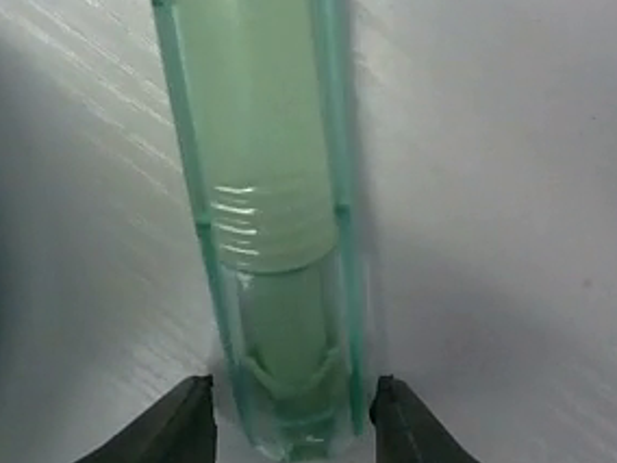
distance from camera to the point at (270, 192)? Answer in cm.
Depth: 13 cm.
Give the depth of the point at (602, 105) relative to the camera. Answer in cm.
It's 13 cm away.
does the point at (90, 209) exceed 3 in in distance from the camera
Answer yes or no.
yes
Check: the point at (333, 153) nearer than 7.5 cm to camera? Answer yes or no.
no
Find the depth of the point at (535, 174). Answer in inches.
It's about 5 in away.
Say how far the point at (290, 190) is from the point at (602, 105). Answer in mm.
Roughly 49 mm in a straight line.
